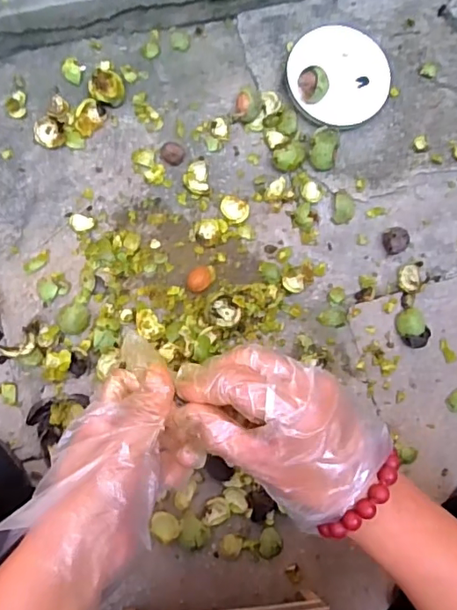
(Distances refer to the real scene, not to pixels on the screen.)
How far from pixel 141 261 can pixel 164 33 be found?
1.264 feet

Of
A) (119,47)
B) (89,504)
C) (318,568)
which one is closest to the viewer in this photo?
(89,504)

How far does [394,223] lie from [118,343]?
0.492m

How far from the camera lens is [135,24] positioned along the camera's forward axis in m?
0.889

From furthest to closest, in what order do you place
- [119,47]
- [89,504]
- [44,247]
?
[119,47]
[44,247]
[89,504]

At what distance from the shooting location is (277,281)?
835 mm

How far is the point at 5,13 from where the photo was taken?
815 mm

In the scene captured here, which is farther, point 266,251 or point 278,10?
point 278,10

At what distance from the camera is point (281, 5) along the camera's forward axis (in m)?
0.949

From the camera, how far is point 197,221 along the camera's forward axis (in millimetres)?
851

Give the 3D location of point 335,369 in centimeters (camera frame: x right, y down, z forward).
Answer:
(16.6, 10.3, 80.4)

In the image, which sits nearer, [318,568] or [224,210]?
[318,568]

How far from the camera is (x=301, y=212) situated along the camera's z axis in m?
0.869

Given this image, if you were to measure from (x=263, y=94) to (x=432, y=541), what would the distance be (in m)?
0.780

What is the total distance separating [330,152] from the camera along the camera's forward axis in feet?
2.836

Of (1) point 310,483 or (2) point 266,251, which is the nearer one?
(1) point 310,483

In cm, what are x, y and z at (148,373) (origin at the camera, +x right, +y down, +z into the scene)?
(-4.8, 4.2, 30.8)

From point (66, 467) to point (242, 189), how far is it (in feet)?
2.147

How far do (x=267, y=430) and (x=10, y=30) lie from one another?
2.615 ft

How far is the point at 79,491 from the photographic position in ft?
0.902

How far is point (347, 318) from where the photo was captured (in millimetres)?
830

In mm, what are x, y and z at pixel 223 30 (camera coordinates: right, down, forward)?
(-7, -450, 933)

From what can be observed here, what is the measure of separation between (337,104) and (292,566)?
739 millimetres
